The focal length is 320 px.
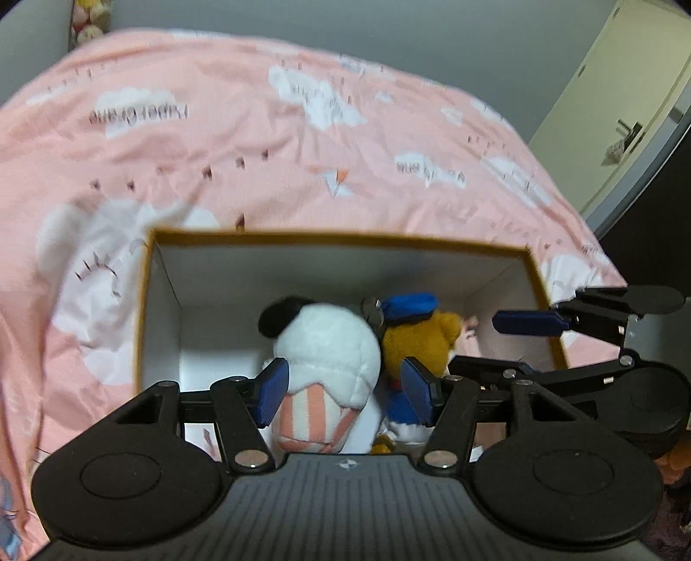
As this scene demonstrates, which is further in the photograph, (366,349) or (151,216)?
(151,216)

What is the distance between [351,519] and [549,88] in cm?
262.9

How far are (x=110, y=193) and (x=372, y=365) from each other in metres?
0.283

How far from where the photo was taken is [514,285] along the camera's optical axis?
274mm

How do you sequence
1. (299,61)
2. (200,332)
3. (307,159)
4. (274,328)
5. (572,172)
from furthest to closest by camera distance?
(572,172)
(299,61)
(307,159)
(200,332)
(274,328)

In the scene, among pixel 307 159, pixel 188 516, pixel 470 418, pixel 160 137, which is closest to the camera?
pixel 188 516

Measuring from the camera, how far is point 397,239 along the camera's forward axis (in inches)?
8.49

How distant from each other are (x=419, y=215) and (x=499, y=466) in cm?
36.9

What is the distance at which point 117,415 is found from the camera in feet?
0.218

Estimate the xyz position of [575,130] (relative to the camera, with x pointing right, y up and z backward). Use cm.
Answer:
(154.9, 105.5, -157.0)

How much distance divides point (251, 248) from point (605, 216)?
2.102 metres

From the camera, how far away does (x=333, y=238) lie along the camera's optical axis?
204 mm

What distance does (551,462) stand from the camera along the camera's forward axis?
0.051 metres

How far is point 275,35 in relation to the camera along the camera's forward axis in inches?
53.62

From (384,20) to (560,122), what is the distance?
137.9cm

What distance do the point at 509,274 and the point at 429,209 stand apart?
0.166 m

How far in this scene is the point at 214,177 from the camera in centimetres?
29.4

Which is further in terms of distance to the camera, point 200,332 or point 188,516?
point 200,332

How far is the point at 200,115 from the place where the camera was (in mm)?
415

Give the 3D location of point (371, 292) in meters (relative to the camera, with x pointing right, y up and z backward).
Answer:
(0.023, -0.004, -0.278)

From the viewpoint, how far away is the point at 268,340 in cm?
26.6

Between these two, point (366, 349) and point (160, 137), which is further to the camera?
point (160, 137)

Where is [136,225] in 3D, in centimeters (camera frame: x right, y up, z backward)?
(-19.3, 5.8, -25.2)
